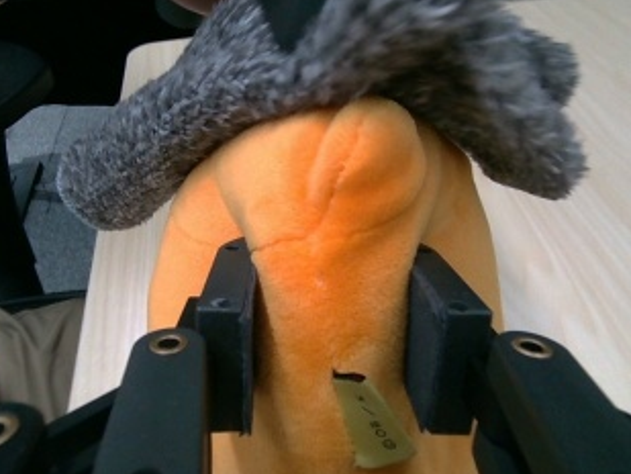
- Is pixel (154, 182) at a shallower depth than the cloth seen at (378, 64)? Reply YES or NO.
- NO
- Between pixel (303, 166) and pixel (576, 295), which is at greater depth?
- Given pixel (303, 166) and pixel (576, 295), the farther one from the lens is pixel (576, 295).
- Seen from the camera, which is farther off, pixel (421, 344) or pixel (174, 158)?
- Of the two, pixel (421, 344) and pixel (174, 158), the farther is pixel (174, 158).
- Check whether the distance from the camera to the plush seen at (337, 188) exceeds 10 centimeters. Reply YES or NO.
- NO
